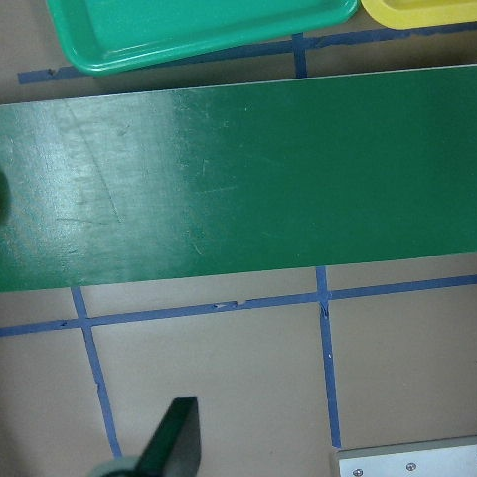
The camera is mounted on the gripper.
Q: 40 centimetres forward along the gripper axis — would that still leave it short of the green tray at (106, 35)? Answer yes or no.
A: No
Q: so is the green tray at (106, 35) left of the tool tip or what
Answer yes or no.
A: Yes
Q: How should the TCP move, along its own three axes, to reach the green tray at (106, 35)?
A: Left 18.1 centimetres, up 20.5 centimetres, forward 26.0 centimetres
